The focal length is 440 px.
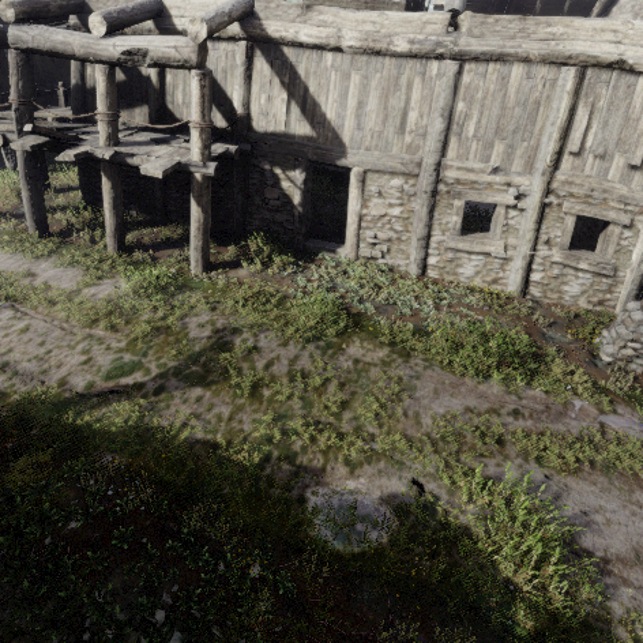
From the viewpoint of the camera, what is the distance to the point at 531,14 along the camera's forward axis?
14.4 m

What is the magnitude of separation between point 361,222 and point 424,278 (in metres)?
2.18

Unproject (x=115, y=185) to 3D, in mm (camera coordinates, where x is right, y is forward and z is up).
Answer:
(-4912, 9908, 3239)

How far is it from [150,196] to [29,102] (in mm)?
3626

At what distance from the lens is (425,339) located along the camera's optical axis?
918 centimetres

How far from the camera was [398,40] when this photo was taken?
8.99m

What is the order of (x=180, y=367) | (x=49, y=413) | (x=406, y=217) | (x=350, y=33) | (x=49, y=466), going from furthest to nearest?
(x=406, y=217) > (x=350, y=33) > (x=180, y=367) > (x=49, y=413) > (x=49, y=466)

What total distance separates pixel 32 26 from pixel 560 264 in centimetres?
1306

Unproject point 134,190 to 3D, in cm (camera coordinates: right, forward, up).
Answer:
(-549, 1222, 387)

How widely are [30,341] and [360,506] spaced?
646 cm

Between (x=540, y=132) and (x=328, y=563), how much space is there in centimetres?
926

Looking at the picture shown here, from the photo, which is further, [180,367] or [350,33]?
[350,33]

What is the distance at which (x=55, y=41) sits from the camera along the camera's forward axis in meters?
8.45

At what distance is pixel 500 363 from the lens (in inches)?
346

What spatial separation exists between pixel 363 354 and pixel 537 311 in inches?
198

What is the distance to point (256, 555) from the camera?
5610mm

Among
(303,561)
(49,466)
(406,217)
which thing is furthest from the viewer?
(406,217)

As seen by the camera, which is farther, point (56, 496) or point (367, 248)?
point (367, 248)

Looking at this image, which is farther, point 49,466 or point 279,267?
point 279,267

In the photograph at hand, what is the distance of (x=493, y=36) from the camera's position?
8.68m

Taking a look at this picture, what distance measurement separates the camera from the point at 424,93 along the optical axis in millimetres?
9456

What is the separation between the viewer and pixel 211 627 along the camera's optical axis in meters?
4.94

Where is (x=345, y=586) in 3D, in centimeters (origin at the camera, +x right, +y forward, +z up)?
(27, 546, -311)
